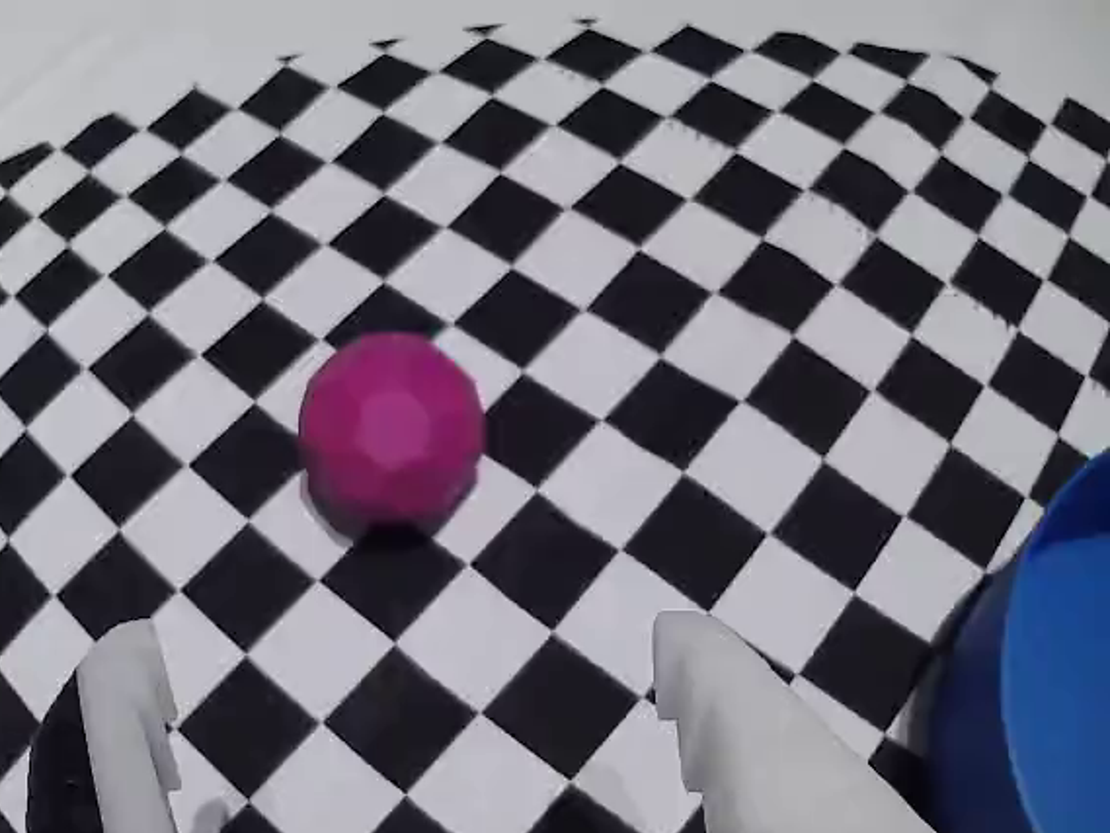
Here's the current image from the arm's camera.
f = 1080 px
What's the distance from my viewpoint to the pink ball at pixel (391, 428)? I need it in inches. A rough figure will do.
7
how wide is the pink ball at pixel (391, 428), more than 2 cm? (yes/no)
Yes
